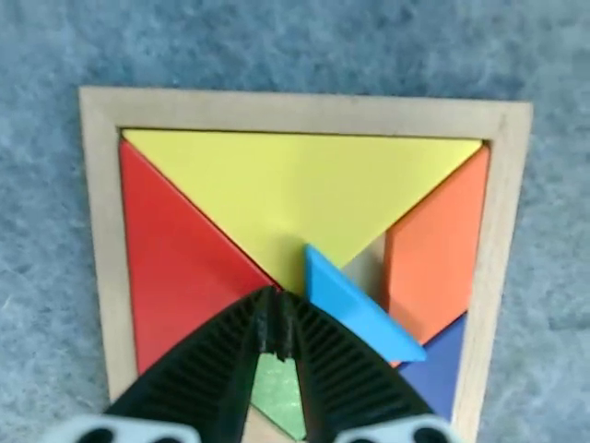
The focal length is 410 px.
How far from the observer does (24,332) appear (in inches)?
5.27

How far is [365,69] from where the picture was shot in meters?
0.117

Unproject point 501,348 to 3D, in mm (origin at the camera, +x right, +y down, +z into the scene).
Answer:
(66, 43, 141)

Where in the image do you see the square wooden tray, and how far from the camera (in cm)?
[304, 110], 11.1 cm

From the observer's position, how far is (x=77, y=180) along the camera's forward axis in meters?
0.121

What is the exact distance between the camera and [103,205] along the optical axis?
0.378 feet

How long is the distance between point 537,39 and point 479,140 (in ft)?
0.108

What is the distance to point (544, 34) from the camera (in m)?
0.115

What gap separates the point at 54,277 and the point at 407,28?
127 millimetres

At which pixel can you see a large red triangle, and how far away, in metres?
[175, 268], 0.120 metres

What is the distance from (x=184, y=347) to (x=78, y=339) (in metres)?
0.063

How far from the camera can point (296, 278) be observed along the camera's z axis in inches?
4.79

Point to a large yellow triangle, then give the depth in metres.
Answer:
[295,189], 0.115 metres

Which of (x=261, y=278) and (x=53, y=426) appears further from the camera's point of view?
(x=53, y=426)

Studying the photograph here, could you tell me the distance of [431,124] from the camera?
0.370 feet

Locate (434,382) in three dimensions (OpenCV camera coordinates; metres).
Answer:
(0.041, 0.051, 0.133)

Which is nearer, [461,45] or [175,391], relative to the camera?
[175,391]

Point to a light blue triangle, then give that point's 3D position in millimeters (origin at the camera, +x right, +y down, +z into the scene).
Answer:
(355, 309), at (14, 24, 115)

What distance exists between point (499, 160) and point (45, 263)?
137 mm

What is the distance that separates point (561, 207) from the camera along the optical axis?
12.9cm

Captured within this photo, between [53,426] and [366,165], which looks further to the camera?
[53,426]
